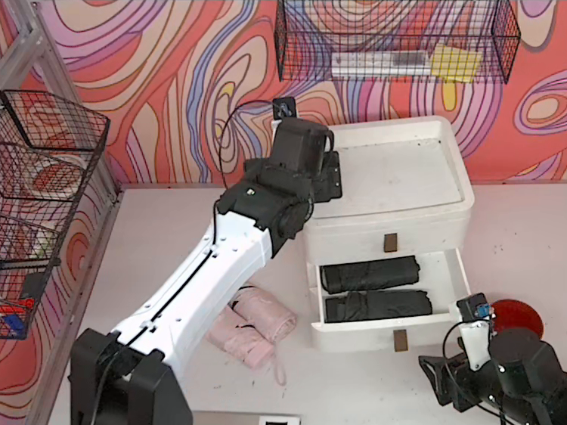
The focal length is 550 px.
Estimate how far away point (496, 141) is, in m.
1.185
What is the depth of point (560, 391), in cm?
61.7
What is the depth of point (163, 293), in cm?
51.8
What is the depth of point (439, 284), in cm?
96.0
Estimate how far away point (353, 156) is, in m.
0.942
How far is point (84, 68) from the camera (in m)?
1.037
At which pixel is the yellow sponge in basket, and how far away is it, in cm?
(460, 63), 92.6 cm
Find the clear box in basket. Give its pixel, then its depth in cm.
(385, 63), 82.8 cm
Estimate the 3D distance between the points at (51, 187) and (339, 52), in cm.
54.4
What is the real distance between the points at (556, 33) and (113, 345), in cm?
91.3
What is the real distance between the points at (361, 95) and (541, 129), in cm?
38.6
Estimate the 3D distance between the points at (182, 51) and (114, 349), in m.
0.708
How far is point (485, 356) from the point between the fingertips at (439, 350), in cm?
10.4
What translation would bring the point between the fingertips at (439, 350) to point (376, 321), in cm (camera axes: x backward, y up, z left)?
-3.7, 3.7, 9.0
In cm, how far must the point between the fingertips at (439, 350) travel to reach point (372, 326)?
10.7
